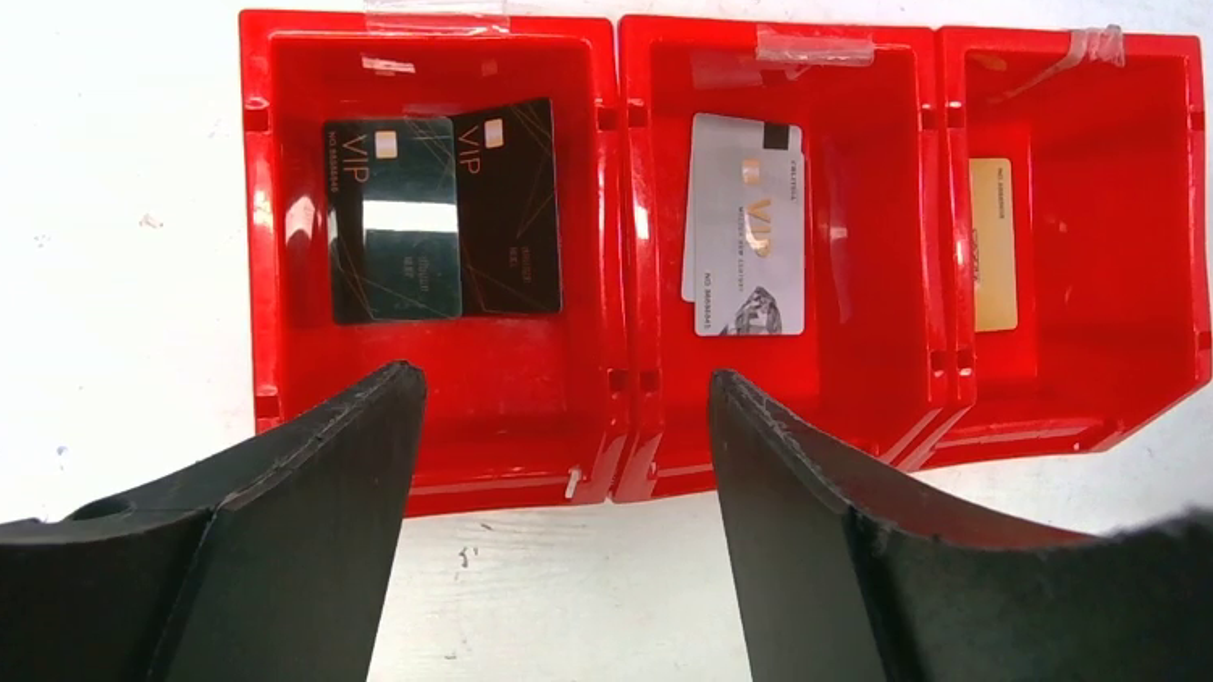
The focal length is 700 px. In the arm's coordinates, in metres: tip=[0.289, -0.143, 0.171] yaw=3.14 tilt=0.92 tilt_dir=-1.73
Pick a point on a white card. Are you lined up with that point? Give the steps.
White card: pixel (743, 180)
Where the gripper would land if lowered straight down: (504, 349)
Offset right in the picture ≈ 0.110 m
Offset up in the picture ≈ 0.079 m
Picture right, in the arm's axes = (cos(yaw), sin(yaw)) = (cos(3.14), sin(3.14)) = (-1.000, 0.002)
Picture up, in the arm's axes = (-sin(yaw), cos(yaw)) = (-0.002, -1.000)
Move = offset right * picture right + offset up * picture up = 0.110 * (-1.000, 0.002) + 0.079 * (-0.002, -1.000) = (-0.110, -0.079) m
New position = tip + move = (0.289, -0.143) + (-0.110, -0.079) = (0.179, -0.222) m
Distance to move = sqrt((-0.110)^2 + (-0.079)^2) = 0.135 m
Lined up (within 0.02 m)? 0.135 >= 0.02, so no
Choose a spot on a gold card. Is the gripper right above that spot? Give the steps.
Gold card: pixel (990, 172)
Where the gripper would land if lowered straight down: (504, 349)
Offset right in the picture ≈ 0.241 m
Offset up in the picture ≈ 0.088 m
Picture right, in the arm's axes = (cos(yaw), sin(yaw)) = (cos(3.14), sin(3.14)) = (-1.000, 0.002)
Picture up, in the arm's axes = (-sin(yaw), cos(yaw)) = (-0.002, -1.000)
Move = offset right * picture right + offset up * picture up = 0.241 * (-1.000, 0.002) + 0.088 * (-0.002, -1.000) = (-0.241, -0.088) m
New position = tip + move = (0.289, -0.143) + (-0.241, -0.088) = (0.048, -0.231) m
Distance to move = sqrt((-0.241)^2 + (-0.088)^2) = 0.257 m
Lined up (within 0.02 m)? 0.257 >= 0.02, so no
